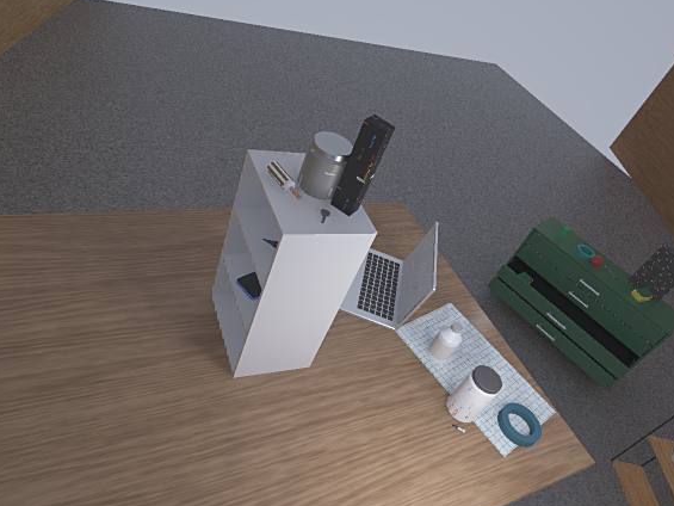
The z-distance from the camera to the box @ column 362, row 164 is 0.97 m.
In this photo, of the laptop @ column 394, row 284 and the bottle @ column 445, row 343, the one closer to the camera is the bottle.
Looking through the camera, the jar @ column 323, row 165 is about 0.99 m away.
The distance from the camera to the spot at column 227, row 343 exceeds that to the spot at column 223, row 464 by 0.21 m.
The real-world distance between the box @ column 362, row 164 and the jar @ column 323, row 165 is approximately 0.07 m.
